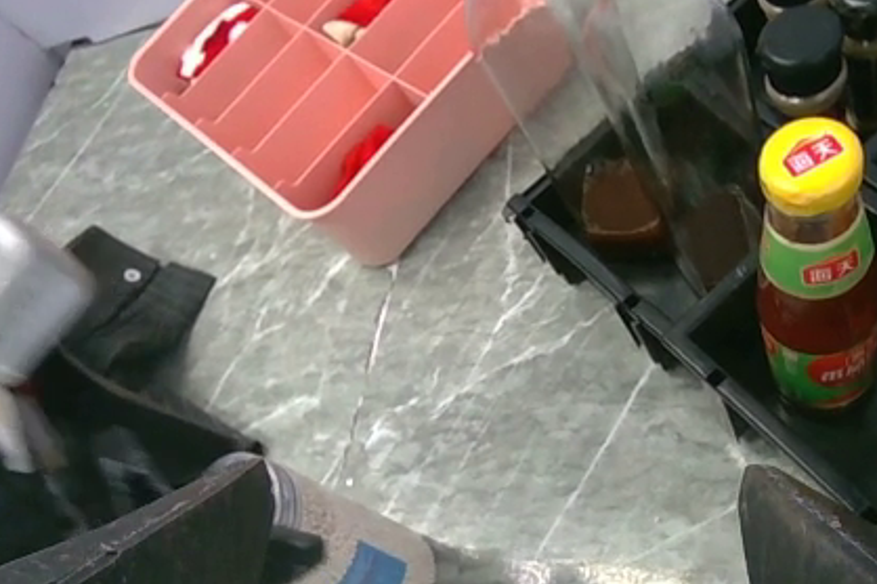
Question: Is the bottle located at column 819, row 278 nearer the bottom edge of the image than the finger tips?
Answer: nope

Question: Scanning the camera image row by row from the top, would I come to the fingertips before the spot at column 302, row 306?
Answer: nope

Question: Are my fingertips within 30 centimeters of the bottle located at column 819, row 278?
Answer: yep

